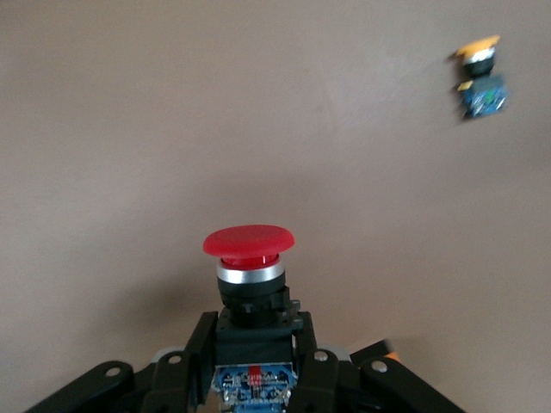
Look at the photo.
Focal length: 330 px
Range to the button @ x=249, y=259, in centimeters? 13.3 cm, roughly.
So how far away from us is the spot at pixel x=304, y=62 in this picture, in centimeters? I'd say 38.1 cm.
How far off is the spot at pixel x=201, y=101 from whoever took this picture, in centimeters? About 39.5 cm from the camera.
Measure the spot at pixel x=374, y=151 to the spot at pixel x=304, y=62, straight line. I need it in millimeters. Best guess: 132 mm.
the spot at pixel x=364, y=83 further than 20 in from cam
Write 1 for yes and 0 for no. 0
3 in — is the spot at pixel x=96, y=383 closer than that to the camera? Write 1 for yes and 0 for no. 0
